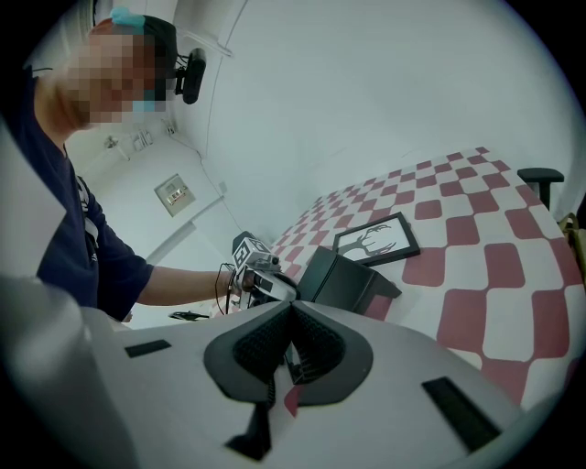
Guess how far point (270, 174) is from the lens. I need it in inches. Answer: 47.4 inches
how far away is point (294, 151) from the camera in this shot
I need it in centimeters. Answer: 88.3 centimeters
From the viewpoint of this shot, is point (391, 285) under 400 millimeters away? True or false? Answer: true
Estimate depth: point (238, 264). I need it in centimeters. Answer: 30.5 centimeters
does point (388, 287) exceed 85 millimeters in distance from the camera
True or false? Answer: true
